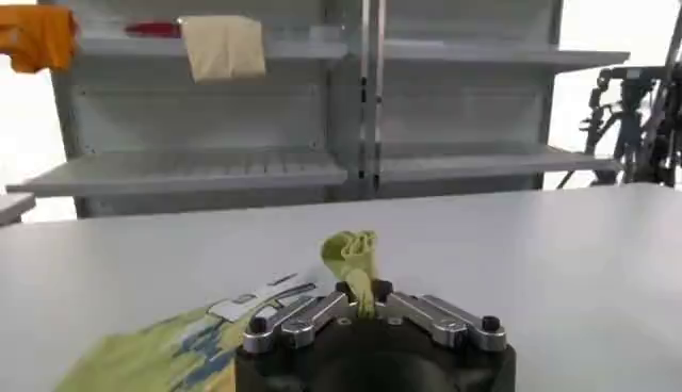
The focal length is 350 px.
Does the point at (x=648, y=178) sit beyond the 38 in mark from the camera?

Yes.

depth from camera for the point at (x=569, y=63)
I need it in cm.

117.4 cm.

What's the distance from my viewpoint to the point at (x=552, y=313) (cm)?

32.1 cm.

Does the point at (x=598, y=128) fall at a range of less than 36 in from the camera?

No.

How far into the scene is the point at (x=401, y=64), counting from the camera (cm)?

139.0 cm.

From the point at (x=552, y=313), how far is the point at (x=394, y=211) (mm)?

291 mm.

